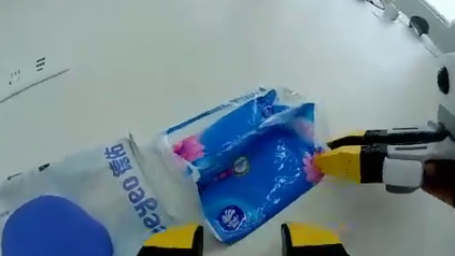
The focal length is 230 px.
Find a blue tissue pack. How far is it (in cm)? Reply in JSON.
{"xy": [251, 159], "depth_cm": 18.1}
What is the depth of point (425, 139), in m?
0.152
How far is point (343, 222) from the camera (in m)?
0.185
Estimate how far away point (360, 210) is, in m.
0.196
